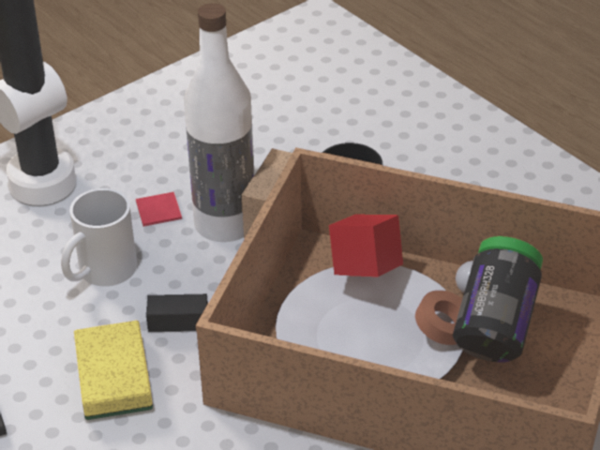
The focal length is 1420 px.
Comparing how far the tile located at (158, 209) and the jar located at (499, 299) are from the camera, the farther is the tile.
The distance from the camera to the surface at (479, 106) is 6 ft.
distance from the jar located at (499, 299) to the box located at (174, 311) is roughly 1 ft
The box located at (174, 311) appears at a camera distance of 5 ft.
Measured from the camera, the surface at (465, 353) is 5 ft away.
The surface at (571, 388) has a depth from the camera of 5 ft.
From where the picture was taken, the surface at (408, 225) is about 5 ft away.
